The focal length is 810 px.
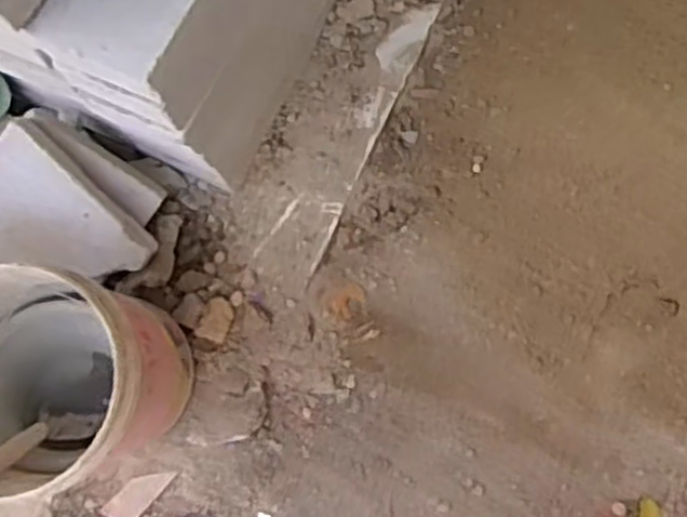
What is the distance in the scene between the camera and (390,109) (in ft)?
5.11

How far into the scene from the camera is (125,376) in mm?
1106

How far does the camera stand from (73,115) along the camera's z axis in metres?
1.53

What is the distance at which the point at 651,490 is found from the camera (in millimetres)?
1343

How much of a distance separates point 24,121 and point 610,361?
41.66 inches

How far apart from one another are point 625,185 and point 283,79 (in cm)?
65.6

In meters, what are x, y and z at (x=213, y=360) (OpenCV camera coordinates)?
(-0.213, 0.174, 1.429)

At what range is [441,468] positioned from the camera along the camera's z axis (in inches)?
56.16

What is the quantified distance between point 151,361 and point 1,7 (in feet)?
1.71

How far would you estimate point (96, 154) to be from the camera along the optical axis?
141.9cm

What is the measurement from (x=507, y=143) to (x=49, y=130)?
0.78 metres

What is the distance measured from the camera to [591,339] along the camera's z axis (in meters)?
1.40

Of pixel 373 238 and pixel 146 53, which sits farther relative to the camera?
pixel 373 238

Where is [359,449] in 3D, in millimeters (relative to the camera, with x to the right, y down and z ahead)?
(35, 338, 1450)

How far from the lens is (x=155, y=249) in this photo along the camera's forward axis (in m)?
1.42

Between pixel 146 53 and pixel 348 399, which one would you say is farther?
pixel 348 399

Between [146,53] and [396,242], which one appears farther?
[396,242]

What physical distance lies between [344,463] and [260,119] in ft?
2.09

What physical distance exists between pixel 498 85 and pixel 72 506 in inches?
40.83

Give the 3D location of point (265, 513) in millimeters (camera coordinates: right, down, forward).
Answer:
(-126, 437, 1431)

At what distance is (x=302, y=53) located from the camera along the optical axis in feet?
5.09
